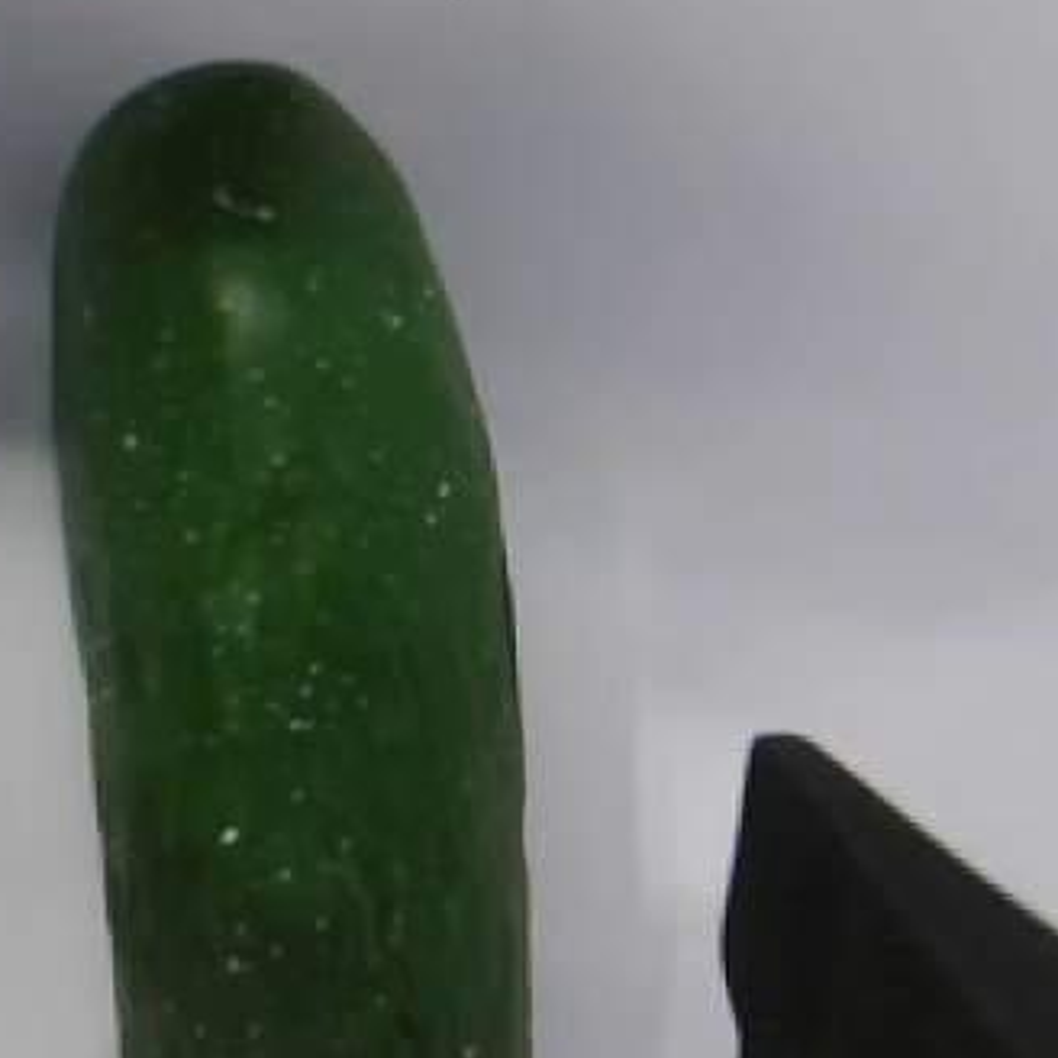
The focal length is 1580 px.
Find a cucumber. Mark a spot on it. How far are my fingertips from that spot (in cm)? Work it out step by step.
Where the fingertips would meet: at (307, 846), depth ≈ 12.1 cm
Cucumber: at (275, 475), depth ≈ 13.5 cm
Forward = object depth - fingertip depth = 13.5 - 12.1 = 1.4 cm
Right of the fingertips ≈ -0.3 cm
Down from the fingertips ≈ -2.9 cm
Distance = sqrt(forward^2 + right^2 + down^2) = sqrt(1.4^2 + (-0.3)^2 + (-2.9)^2) = 3.2 cm
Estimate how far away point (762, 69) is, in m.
0.201
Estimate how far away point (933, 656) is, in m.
0.207
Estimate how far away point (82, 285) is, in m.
0.140
